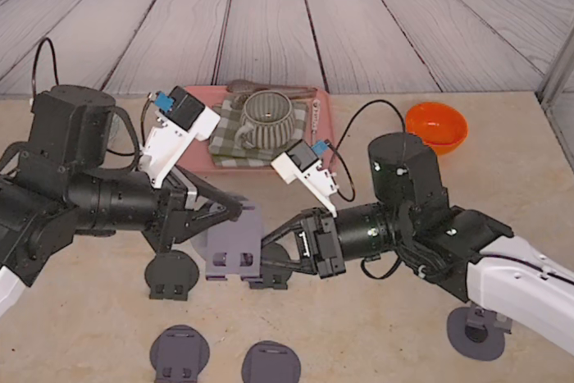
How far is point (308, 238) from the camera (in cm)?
66.8
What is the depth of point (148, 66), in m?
1.215
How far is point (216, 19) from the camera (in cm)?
114.2
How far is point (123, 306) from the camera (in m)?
0.952
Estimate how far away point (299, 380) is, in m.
0.877
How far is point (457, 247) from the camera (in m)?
0.596
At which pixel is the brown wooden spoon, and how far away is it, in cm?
(243, 86), 124.0 cm
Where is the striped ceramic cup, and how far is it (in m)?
(269, 126), 1.081 m
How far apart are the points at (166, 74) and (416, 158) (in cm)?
70.3
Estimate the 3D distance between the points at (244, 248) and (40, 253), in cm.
23.5
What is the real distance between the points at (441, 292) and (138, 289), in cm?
50.2
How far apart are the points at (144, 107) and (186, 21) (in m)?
0.605
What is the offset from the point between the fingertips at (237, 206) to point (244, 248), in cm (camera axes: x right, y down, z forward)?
0.8, 4.5, 0.3
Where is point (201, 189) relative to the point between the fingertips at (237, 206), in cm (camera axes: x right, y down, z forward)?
-3.6, -2.0, -4.4
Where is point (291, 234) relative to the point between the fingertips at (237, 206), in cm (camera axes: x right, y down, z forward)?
6.0, 3.4, 3.7
